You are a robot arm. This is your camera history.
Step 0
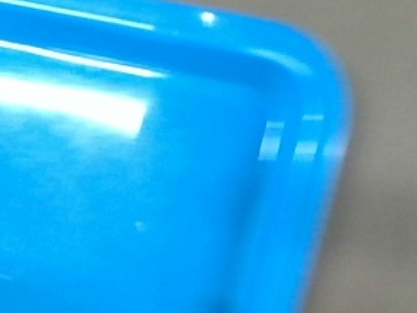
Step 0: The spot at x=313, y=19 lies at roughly 10.4 inches from the camera.
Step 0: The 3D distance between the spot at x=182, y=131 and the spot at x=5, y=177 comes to 3.6 inches.
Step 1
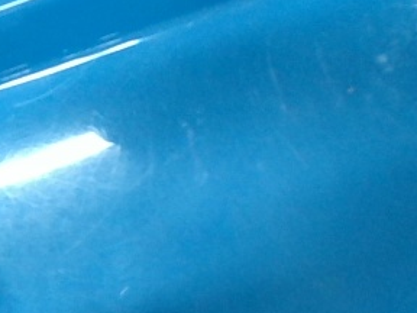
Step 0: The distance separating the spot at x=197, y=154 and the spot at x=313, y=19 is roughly 3.1 inches.
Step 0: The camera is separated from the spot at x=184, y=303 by 10.5 inches.
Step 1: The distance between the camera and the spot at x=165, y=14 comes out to 6.7 inches.
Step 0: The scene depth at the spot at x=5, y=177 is 10.7 inches.
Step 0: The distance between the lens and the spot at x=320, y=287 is 10.4 inches.
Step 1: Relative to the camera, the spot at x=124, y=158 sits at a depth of 6.9 inches.
